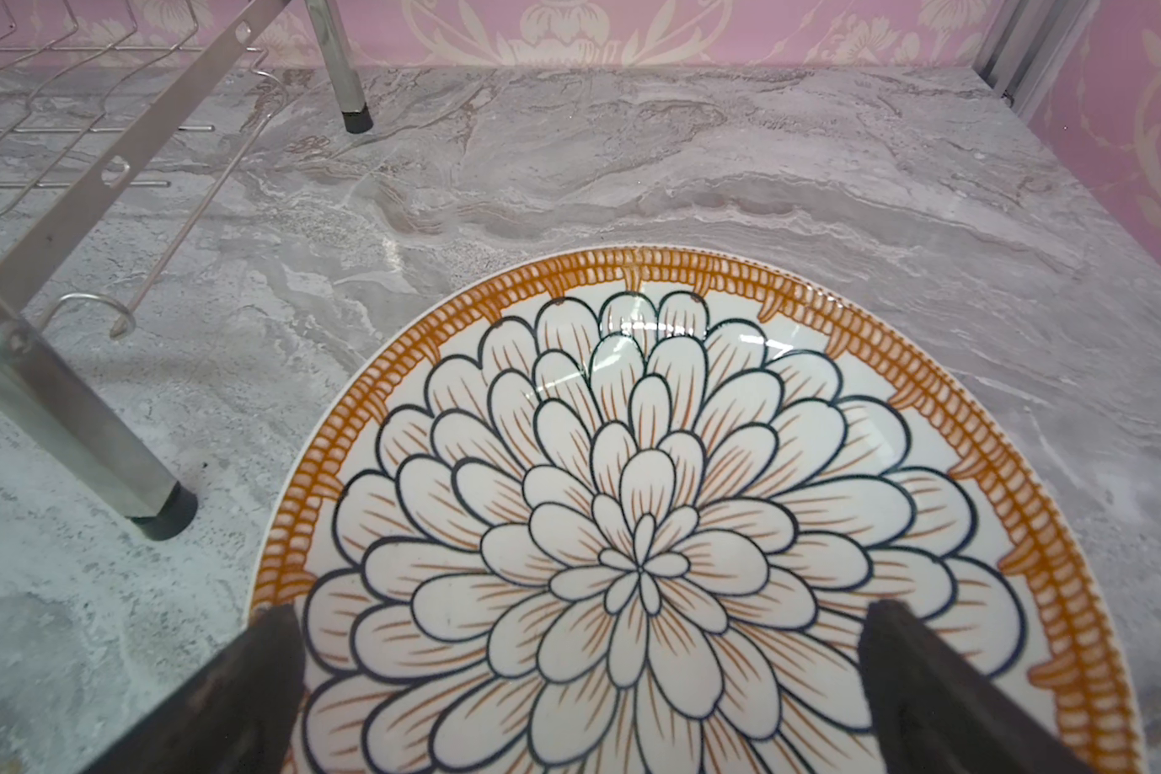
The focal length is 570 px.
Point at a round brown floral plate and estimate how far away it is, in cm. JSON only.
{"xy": [611, 499], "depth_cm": 19.0}
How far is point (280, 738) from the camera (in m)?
0.090
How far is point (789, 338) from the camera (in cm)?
20.7
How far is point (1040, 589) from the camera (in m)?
0.146
